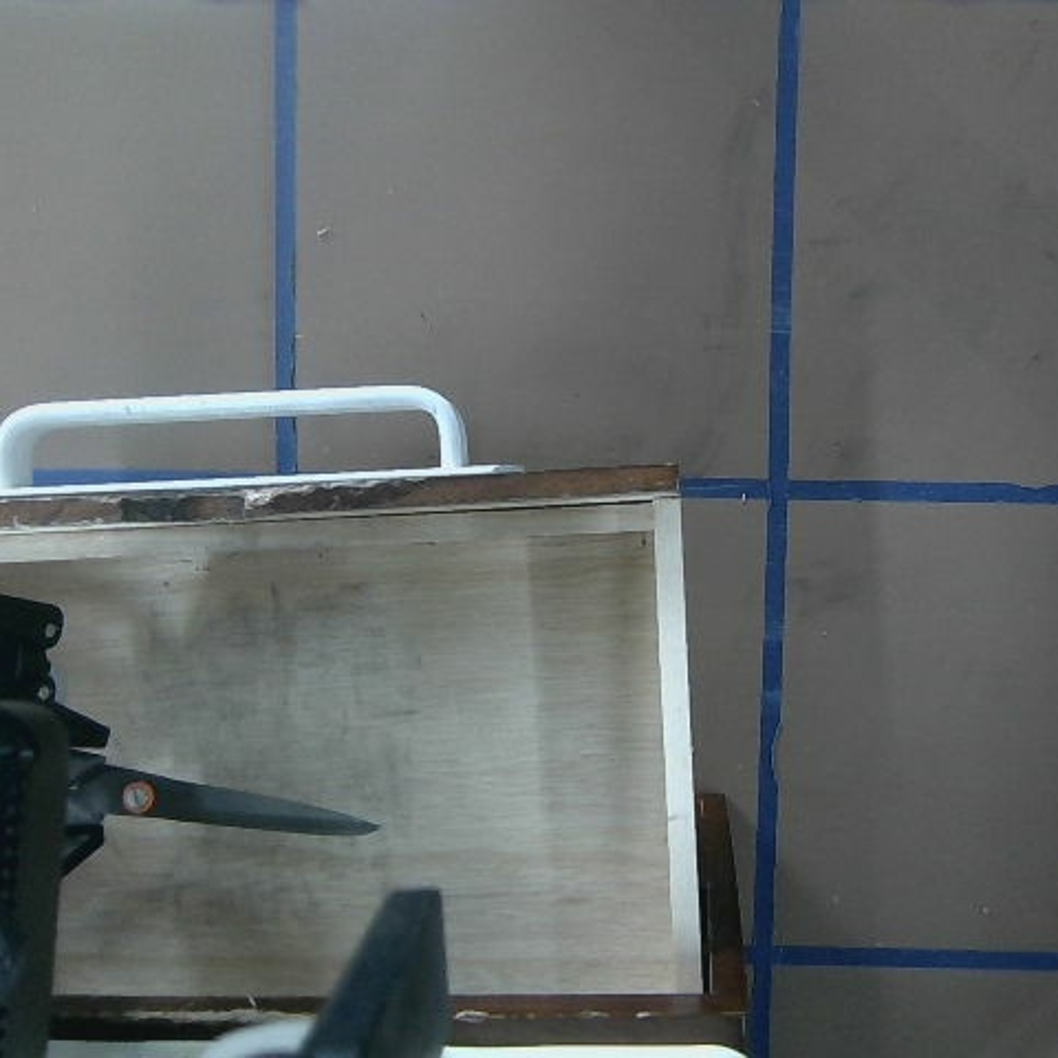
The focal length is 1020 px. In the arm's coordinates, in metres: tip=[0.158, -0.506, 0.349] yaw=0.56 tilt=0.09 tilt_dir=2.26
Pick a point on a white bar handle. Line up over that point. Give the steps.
White bar handle: pixel (29, 424)
Spot straight below the gripper: (711, 634)
Error right in the image ≈ -0.240 m
Error up in the image ≈ 0.097 m
Image right, in the arm's axes = (cos(yaw), sin(yaw)) = (cos(0.56), sin(0.56)) = (0.847, 0.531)
Image up, in the arm's axes = (-sin(yaw), cos(yaw)) = (-0.531, 0.847)
Move = error right × image right + error up × image up = -0.240 × (0.847, 0.531) + 0.097 × (-0.531, 0.847) = (-0.255, -0.045) m
Target = tip + move = (0.158, -0.506) + (-0.255, -0.045) = (-0.097, -0.551) m
Distance to move = √((-0.255)² + (-0.045)²) = 0.259 m
Already lined up (within 0.02 m)? 0.259 ≥ 0.02, so no
